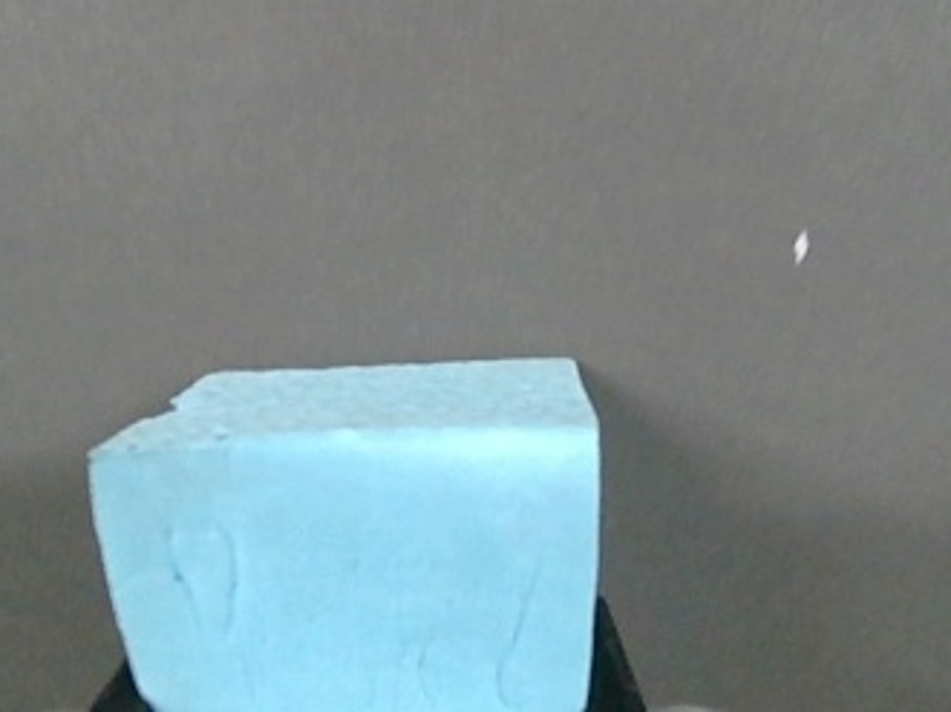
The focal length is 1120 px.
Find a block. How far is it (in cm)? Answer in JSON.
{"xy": [350, 554], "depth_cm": 12.8}
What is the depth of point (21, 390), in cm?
18.5
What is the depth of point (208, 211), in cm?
18.1
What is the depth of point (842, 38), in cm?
17.3
